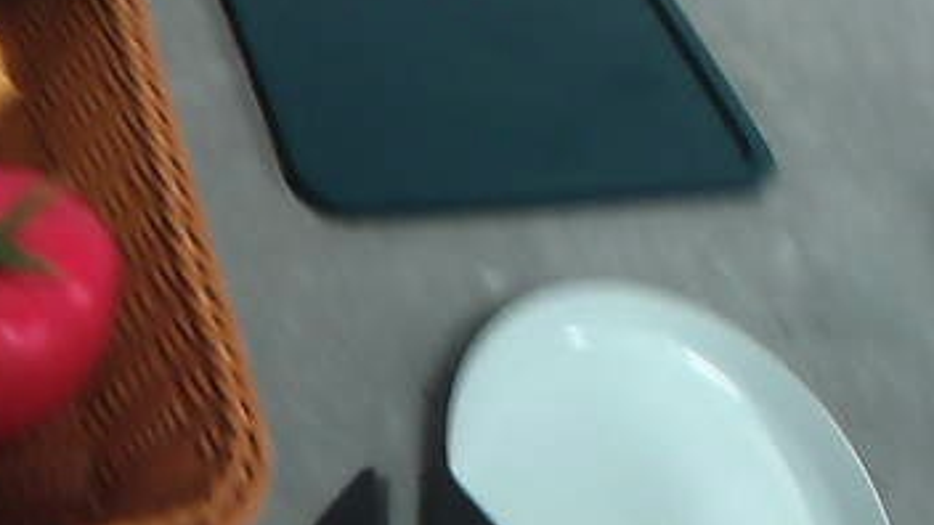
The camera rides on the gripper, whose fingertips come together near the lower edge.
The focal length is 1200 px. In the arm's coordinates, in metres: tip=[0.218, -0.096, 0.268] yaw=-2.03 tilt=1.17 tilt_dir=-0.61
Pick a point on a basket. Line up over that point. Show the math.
Basket: at (176, 478)
Where the gripper would land: below the image
Gap right in the image ≈ 0.000 m
Gap up in the image ≈ 0.122 m
Image right, in the arm's axes = (cos(yaw), sin(yaw)) = (cos(-2.03), sin(-2.03)) = (-0.443, -0.896)
Image up, in the arm's axes = (-sin(yaw), cos(yaw)) = (0.896, -0.443)
Move = gap right × image right + gap up × image up = 0.000 × (-0.443, -0.896) + 0.122 × (0.896, -0.443) = (0.109, -0.054) m
Goal = tip + move = (0.218, -0.096) + (0.109, -0.054) = (0.327, -0.150) m
Length of the move = √(0.109² + (-0.054)²) = 0.122 m
Lined up to begin with (within 0.02 m)? 0.122 ≥ 0.02, so no
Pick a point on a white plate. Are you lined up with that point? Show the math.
White plate: at (707, 507)
Where the gripper would land: below the image
Gap right in the image ≈ 0.208 m
Gap up in the image ≈ 0.183 m
Image right, in the arm's axes = (cos(yaw), sin(yaw)) = (cos(-2.03), sin(-2.03)) = (-0.443, -0.896)
Image up, in the arm's axes = (-sin(yaw), cos(yaw)) = (0.896, -0.443)
Move = gap right × image right + gap up × image up = 0.208 × (-0.443, -0.896) + 0.183 × (0.896, -0.443) = (0.072, -0.267) m
Goal = tip + move = (0.218, -0.096) + (0.072, -0.267) = (0.290, -0.363) m
Length of the move = √(0.072² + (-0.267)²) = 0.277 m
Lined up (within 0.02 m)? 0.277 ≥ 0.02, so no
